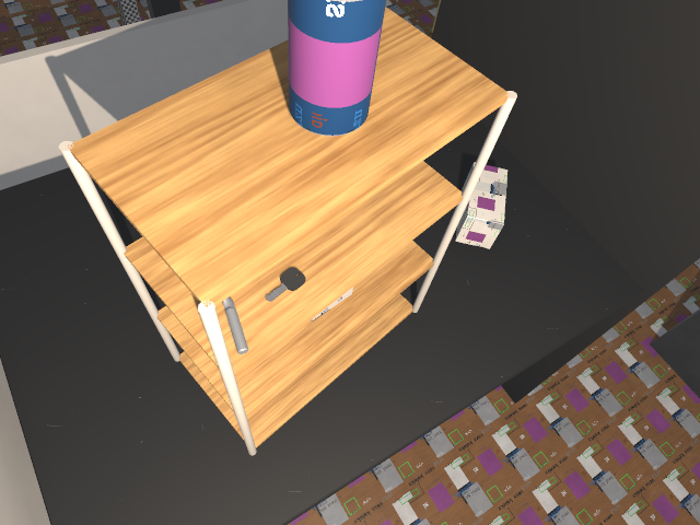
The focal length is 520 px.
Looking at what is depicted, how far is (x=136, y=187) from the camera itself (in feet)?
1.225

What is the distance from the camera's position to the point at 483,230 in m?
0.872

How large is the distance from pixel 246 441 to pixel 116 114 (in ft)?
2.606

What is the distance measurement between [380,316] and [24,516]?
0.529 metres

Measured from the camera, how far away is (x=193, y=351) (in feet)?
2.006

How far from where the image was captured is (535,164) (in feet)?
3.530

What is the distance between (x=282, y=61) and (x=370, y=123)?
10.3cm

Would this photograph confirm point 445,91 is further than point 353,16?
Yes

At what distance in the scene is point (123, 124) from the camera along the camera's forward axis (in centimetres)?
40.4

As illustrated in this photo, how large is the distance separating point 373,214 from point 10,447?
0.566 meters

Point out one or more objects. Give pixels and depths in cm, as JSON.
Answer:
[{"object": "key", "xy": [288, 282], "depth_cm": 50.4}, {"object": "box", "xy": [483, 209], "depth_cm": 86.2}]

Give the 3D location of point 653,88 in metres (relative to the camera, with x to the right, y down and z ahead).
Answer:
(0.467, -0.268, 0.796)

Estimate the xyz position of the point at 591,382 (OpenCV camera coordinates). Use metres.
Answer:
(0.751, 0.373, 1.611)

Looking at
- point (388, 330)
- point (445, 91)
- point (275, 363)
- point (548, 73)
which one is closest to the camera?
point (445, 91)

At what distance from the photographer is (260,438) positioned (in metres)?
0.706

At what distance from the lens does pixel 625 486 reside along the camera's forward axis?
1457mm

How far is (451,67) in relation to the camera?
0.477 m

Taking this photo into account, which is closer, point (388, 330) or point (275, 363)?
point (275, 363)
